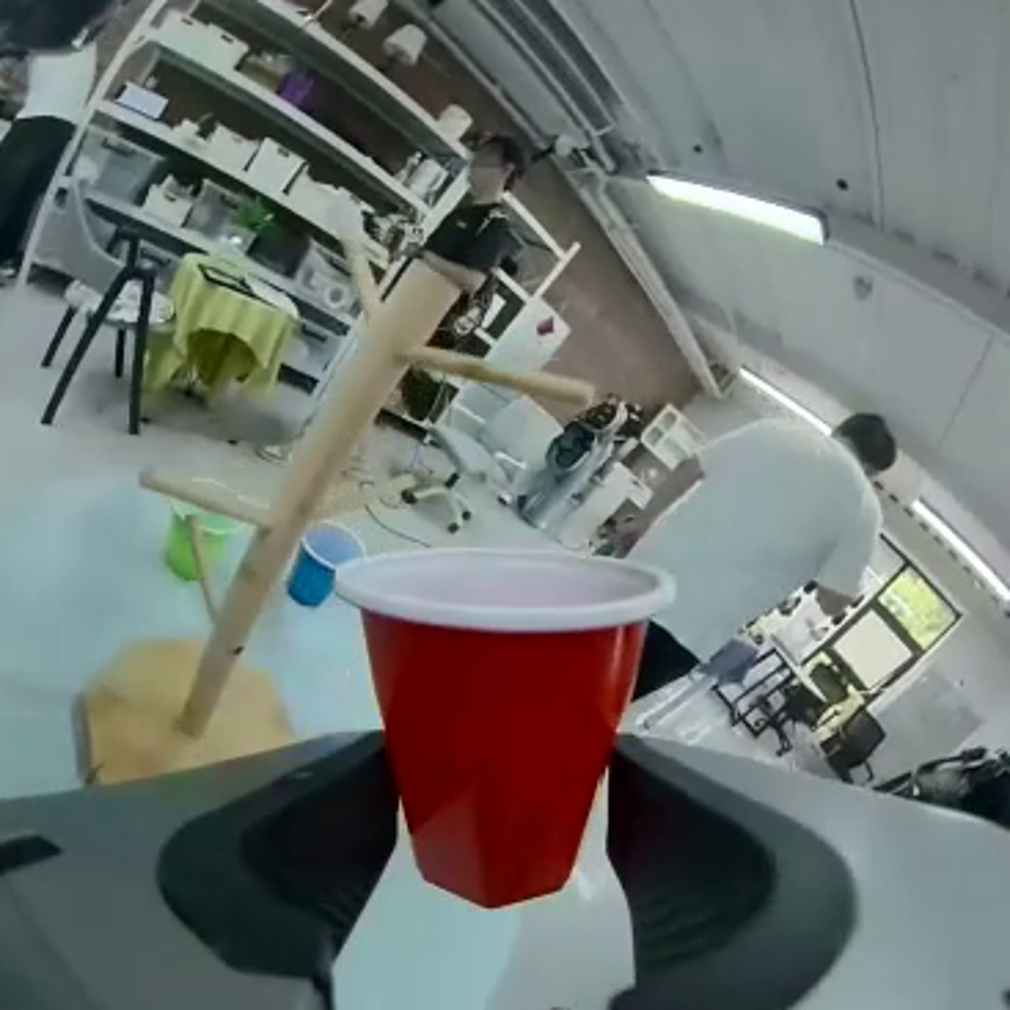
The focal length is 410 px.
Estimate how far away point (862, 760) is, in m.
3.23
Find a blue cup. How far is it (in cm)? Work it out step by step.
Location: (326, 549)
Edge pixels: (291, 597), (344, 530)
Apparent size = √((344 − 291)² + (597 − 530)²) = 85 px
Actual size ≈ 9.4 cm
Depth = focal length × actual size / apparent size = 410 × 9.4 / 85 = 45.3 cm
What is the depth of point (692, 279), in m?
3.95
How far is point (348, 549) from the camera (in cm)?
44.1
